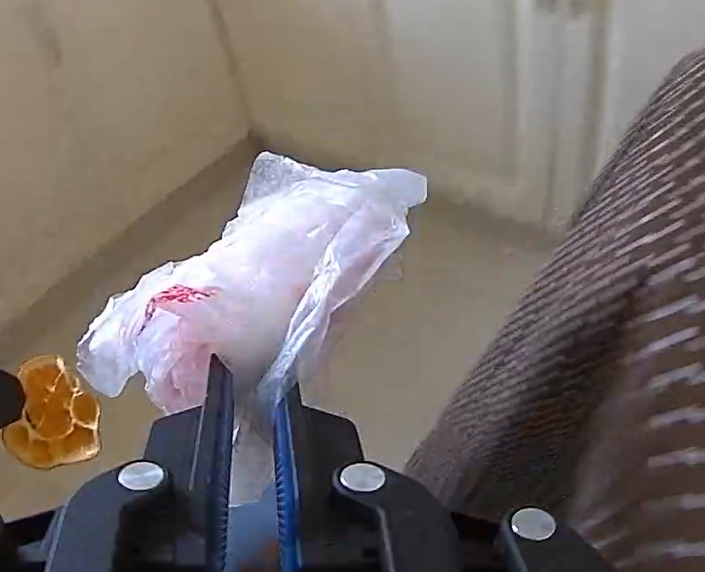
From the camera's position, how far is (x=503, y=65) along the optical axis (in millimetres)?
857

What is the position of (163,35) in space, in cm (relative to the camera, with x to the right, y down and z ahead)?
(-41.1, -56.2, 109.2)

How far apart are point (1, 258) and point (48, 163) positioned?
0.228m

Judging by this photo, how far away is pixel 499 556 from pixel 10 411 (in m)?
0.145

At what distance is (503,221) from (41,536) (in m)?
1.131

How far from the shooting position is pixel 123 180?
3.807 feet

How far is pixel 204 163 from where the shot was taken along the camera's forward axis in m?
1.344

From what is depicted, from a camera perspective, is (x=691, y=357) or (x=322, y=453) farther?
(x=691, y=357)

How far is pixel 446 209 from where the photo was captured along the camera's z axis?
3.986ft

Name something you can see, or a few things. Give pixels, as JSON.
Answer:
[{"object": "crumpled clear plastic bag", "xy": [249, 273]}]

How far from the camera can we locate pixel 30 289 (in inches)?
41.85

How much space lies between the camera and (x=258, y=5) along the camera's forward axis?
3.560 feet

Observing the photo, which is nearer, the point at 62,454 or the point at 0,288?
the point at 62,454

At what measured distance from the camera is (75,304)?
1182 mm

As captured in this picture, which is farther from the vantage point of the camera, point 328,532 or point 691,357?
point 691,357

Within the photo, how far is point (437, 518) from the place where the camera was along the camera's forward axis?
77 millimetres

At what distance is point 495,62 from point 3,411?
35.46 inches

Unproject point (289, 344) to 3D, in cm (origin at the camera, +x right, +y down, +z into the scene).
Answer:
(-1.2, 1.2, 11.0)
